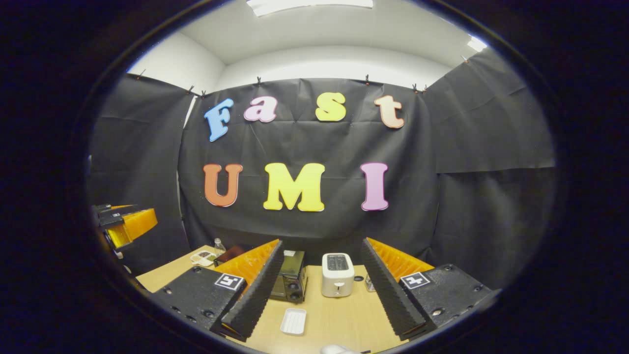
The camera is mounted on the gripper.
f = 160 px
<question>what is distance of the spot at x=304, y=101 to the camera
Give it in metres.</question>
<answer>Its depth is about 0.911 m.</answer>
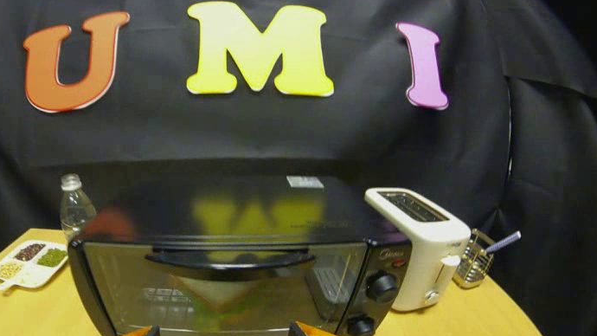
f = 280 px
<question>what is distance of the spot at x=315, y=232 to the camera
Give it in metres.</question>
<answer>Its depth is about 0.238 m.</answer>
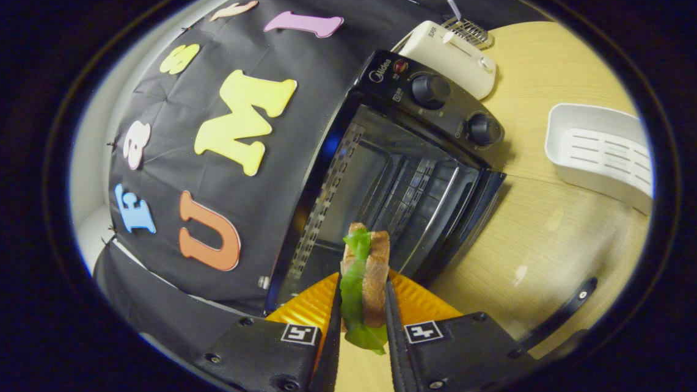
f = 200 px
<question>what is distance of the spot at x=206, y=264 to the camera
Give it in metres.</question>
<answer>Its depth is about 0.615 m.</answer>
